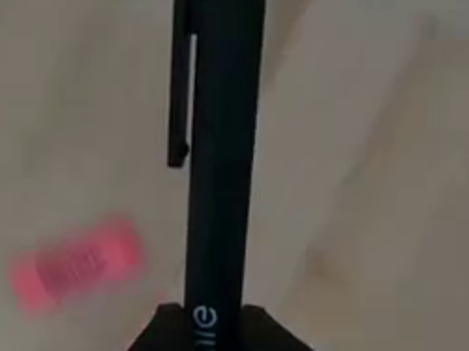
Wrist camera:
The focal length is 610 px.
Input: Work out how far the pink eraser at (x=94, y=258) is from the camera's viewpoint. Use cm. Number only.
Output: 23.9
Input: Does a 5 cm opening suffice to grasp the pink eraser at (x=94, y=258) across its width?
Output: Yes
